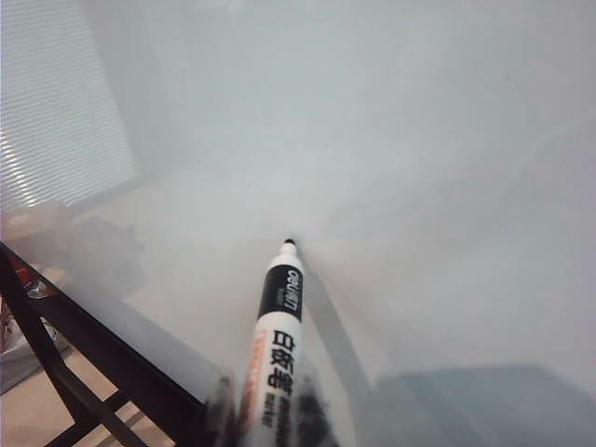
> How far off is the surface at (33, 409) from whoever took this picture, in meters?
Around 1.180 meters.
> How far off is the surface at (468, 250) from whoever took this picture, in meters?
Around 0.131 meters.
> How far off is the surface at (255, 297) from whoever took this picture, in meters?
Around 0.237 meters.
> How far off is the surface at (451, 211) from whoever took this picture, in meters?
Around 0.130 meters.
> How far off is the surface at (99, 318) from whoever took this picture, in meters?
Around 0.533 meters.
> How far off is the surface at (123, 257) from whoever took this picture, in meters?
Around 0.362 meters.
